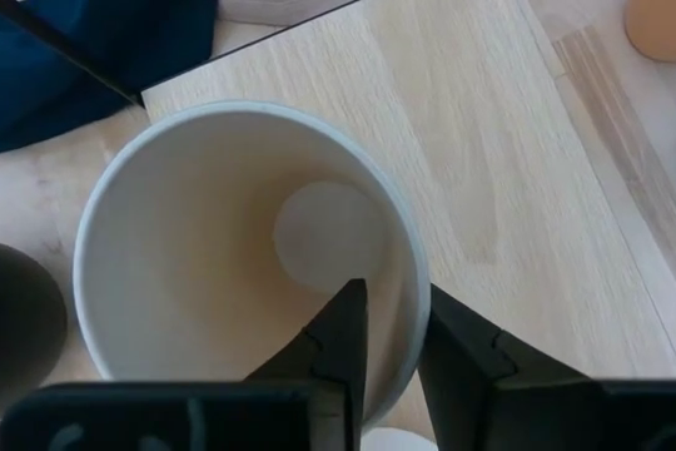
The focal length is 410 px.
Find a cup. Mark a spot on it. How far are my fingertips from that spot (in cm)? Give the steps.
Where the fingertips would meet: pixel (390, 300), depth ≈ 11.0 cm
Cup: pixel (244, 213), depth ≈ 14.5 cm
Ahead = object depth − fingertip depth = 14.5 − 11.0 = 3.5 cm
Right of the fingertips ≈ -4.9 cm
Down from the fingertips ≈ -2.5 cm
Total distance = √(ahead² + right² + down²) = √(3.5² + (-4.9)² + (-2.5)²) = 6.5 cm
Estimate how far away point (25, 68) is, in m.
0.22
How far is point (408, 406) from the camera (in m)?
0.20
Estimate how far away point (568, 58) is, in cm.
24.7
